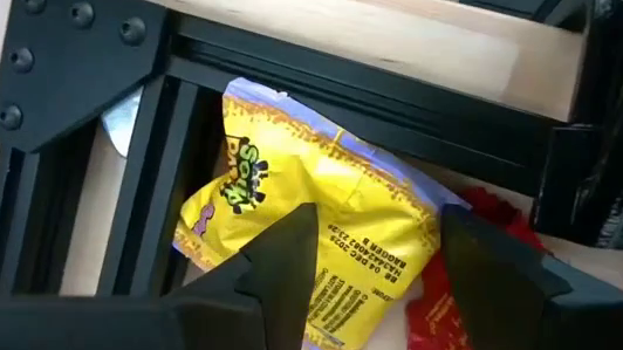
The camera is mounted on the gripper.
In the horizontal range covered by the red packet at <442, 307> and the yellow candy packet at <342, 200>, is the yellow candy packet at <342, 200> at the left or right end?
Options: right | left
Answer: left
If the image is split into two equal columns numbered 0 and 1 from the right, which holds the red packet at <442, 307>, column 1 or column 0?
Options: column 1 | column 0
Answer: column 0
